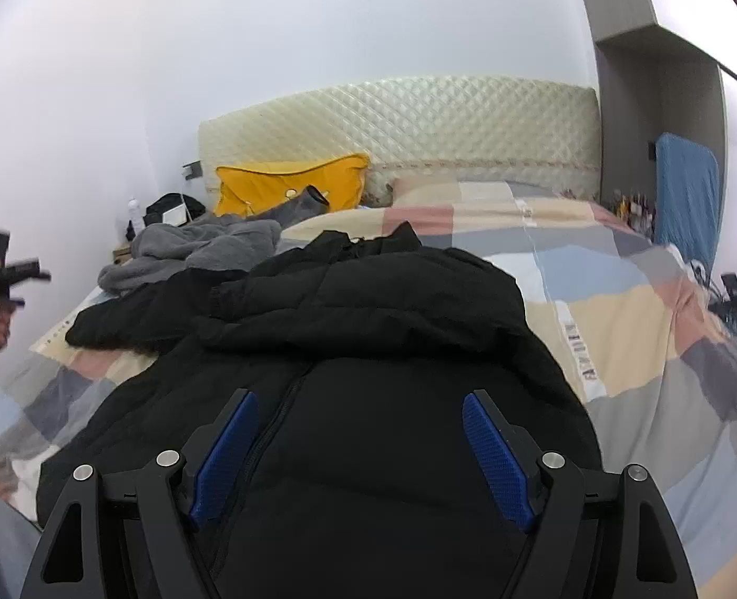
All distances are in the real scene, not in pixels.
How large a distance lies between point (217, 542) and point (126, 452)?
146mm

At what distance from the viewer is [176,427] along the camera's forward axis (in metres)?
0.239

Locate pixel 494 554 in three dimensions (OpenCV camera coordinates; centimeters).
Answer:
(8.0, 15.4, 14.1)

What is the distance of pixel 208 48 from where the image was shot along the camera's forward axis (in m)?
1.025

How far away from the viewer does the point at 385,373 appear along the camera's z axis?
0.976 ft

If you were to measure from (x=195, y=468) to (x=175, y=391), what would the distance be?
299mm

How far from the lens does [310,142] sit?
3.686 ft

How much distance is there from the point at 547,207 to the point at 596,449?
0.741 meters

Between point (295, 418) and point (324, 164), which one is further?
point (324, 164)

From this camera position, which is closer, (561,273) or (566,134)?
(561,273)

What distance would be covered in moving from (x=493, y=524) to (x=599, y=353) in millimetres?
295

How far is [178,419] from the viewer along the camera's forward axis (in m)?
0.249

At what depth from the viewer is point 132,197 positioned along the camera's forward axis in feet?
4.159

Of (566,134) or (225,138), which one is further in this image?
(225,138)

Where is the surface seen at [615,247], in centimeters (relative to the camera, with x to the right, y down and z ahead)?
(57.4, -12.3, 58.4)

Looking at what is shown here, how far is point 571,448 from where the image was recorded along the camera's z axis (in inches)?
8.14

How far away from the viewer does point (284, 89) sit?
1099mm

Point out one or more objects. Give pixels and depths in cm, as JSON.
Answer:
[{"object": "black padded jacket", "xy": [360, 325], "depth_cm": 32.4}]
